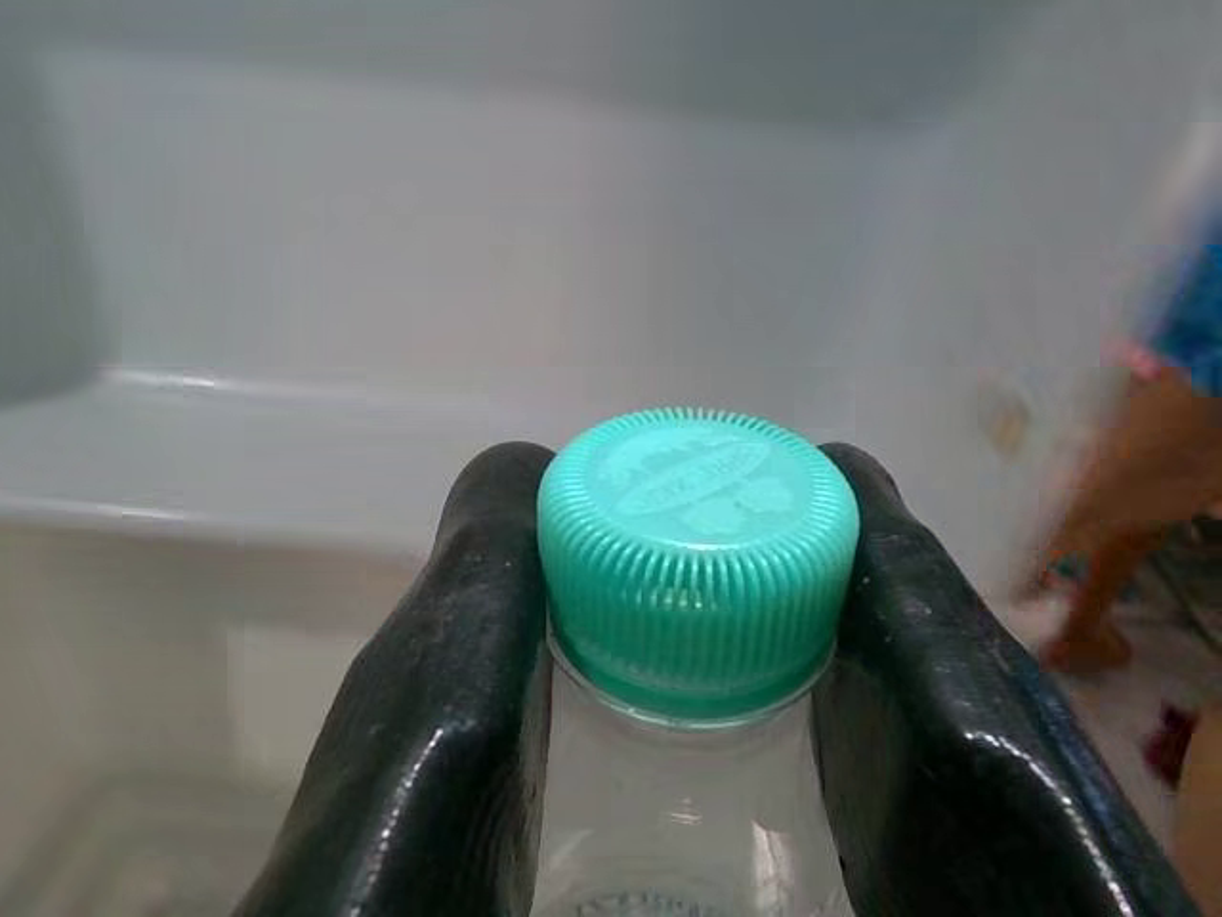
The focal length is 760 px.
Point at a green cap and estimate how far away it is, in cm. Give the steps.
Position in the image: (697, 530)
Opposite edges: (545, 565), (850, 565)
Size in the image = 850 - 545 = 305 px
Actual size ≈ 2.8 cm
Depth = focal length * actual size / size in the image = 760 * 2.8 / 305 = 7.0 cm
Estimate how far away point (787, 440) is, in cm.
8.4
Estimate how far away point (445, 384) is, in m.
0.240
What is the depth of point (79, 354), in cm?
23.3
